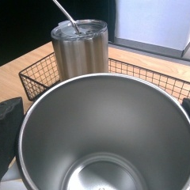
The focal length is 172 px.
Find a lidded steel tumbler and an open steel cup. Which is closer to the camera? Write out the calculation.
Lidded steel tumbler: pixel (81, 49), depth ≈ 23.9 cm
Open steel cup: pixel (104, 119), depth ≈ 11.2 cm
Depths: 11.2 < 23.9
Closer to the camera: open steel cup
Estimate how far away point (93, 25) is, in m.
0.265
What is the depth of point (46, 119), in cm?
9.4
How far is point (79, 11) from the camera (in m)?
1.501
